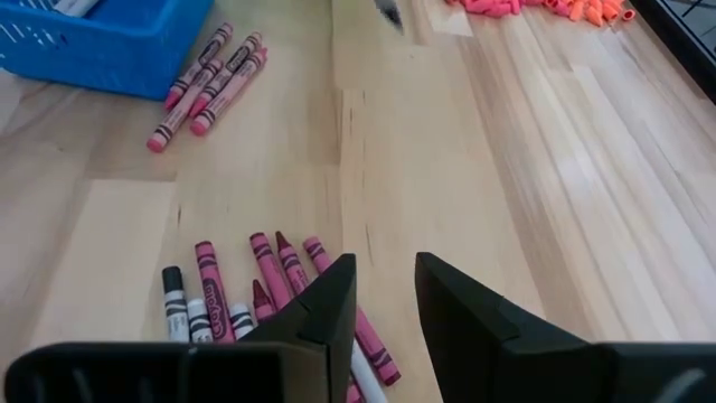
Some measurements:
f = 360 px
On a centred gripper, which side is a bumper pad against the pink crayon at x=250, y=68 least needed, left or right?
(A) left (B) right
B
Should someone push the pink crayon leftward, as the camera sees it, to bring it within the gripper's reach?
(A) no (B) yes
A
